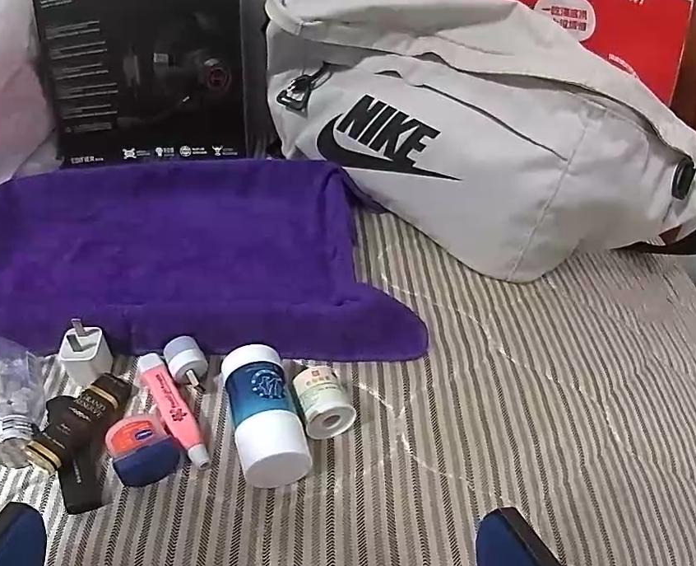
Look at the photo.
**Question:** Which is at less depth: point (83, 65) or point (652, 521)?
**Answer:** point (652, 521)

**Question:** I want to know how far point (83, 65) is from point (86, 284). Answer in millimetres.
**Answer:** 248

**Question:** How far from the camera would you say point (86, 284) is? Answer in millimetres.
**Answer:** 353

